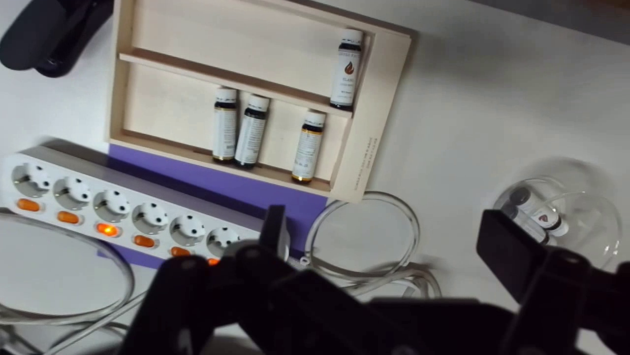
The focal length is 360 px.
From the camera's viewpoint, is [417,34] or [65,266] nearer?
[417,34]

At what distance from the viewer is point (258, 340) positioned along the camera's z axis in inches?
4.28

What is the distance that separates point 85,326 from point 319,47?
0.463 metres

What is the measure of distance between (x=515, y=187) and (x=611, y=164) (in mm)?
119

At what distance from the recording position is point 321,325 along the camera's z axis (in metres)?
0.080

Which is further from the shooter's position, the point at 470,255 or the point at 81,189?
the point at 470,255

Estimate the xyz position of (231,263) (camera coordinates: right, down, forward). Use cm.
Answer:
(-2.7, 2.7, 11.4)

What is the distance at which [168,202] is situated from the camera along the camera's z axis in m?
0.398

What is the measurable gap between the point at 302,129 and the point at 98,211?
24.5 cm

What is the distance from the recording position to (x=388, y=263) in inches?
18.39

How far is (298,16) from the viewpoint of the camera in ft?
1.222

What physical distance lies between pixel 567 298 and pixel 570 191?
42.8cm

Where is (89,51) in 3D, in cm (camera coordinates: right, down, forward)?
(-23.8, -13.4, 37.9)

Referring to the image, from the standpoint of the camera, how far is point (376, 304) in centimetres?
9.5

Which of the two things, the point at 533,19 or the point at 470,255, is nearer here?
the point at 533,19

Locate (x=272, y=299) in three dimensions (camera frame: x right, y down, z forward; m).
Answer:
(-0.012, 0.032, 0.096)

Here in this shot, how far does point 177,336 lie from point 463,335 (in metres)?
0.066

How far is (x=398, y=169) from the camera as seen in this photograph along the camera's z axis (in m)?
0.432

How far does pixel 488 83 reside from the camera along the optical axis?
0.404 meters

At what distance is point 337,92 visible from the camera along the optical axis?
1.240 ft

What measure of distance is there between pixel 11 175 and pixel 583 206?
2.162 ft
